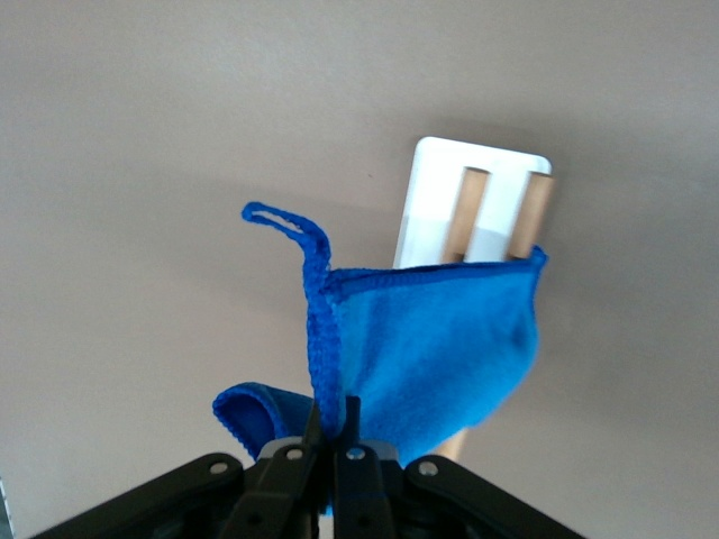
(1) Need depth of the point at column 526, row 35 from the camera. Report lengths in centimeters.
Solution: 32.2 cm
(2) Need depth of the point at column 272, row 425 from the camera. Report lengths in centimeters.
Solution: 17.0 cm
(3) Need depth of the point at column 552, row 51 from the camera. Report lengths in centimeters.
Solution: 32.4 cm
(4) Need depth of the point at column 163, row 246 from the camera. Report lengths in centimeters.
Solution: 43.2 cm
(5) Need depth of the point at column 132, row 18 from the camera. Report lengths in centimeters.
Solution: 36.1 cm
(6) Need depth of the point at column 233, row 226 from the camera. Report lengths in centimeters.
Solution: 41.3 cm
